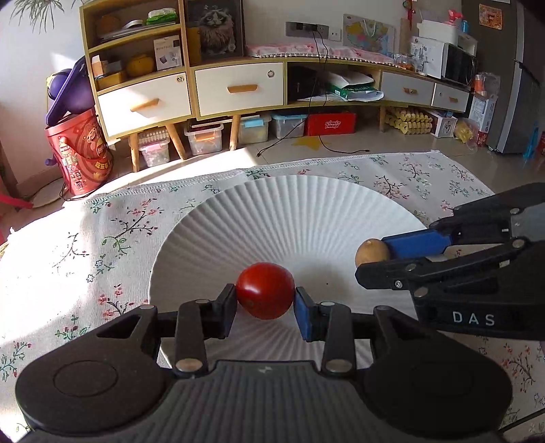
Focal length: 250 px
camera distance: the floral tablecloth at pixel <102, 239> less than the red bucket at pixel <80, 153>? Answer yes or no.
yes
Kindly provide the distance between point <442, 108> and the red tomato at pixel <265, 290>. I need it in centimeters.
182.0 centimeters
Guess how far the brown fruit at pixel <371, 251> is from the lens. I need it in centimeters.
15.9 centimeters
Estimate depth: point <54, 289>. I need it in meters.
0.180 meters
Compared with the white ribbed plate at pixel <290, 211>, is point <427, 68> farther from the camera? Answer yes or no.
yes
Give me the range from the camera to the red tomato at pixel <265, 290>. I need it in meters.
0.139 meters
